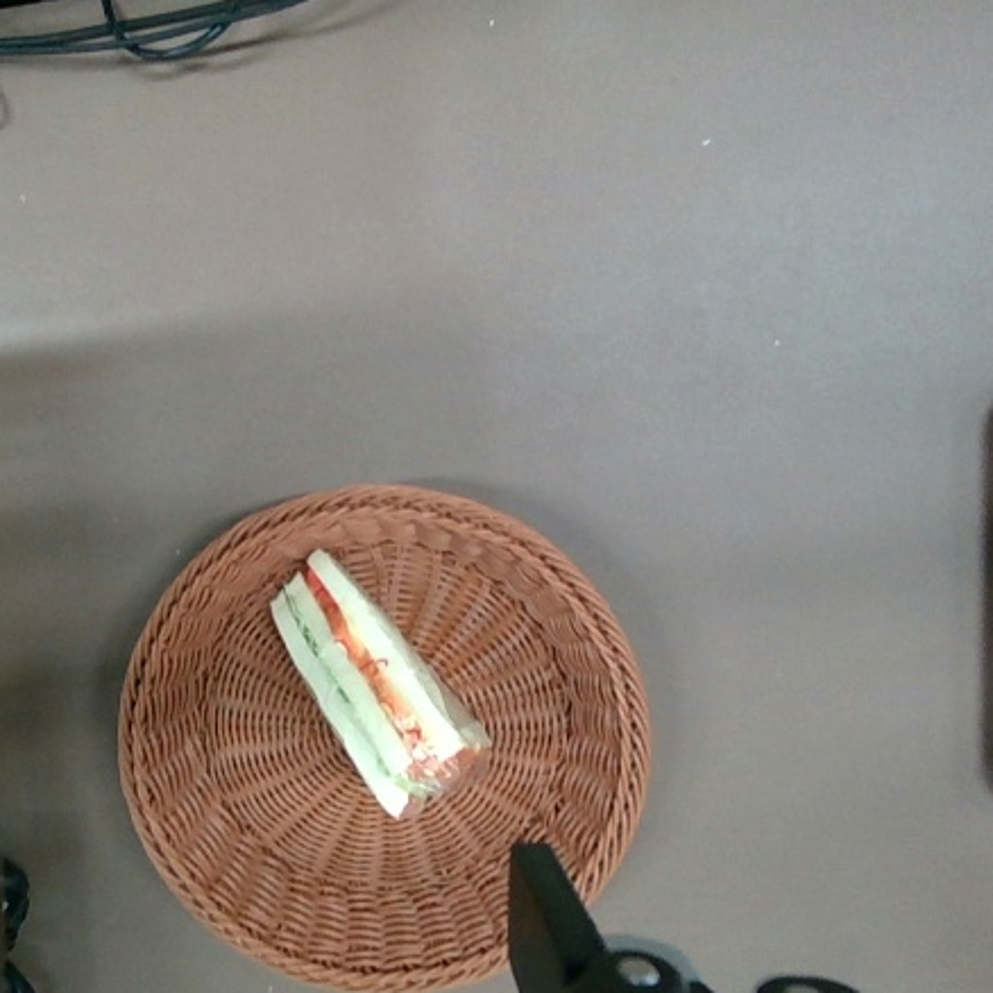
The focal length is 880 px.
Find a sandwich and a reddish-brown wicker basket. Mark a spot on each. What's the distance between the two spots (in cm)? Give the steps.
Sandwich: at (413, 742), depth: about 41.2 cm
Reddish-brown wicker basket: at (257, 821), depth: about 53.4 cm
Gap across the image: about 12.2 cm
Depth gap = 53.4 - 41.2 = 12.2 cm
Total distance = sqrt(gap across the image^2 + depth gap^2) = sqrt(12.2^2 + 12.2^2) = 17.3 cm
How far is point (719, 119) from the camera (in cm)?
49.1
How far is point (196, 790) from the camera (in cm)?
52.0
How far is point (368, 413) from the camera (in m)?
0.515
